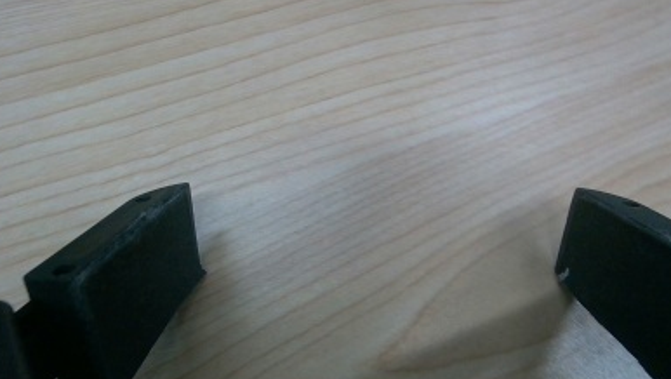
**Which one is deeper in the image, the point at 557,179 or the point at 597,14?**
point at 597,14

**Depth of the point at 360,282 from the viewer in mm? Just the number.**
97

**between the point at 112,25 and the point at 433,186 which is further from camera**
point at 112,25

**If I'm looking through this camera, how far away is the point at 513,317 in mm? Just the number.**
93

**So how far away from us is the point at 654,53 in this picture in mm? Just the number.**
128

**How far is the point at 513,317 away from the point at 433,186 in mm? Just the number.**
40

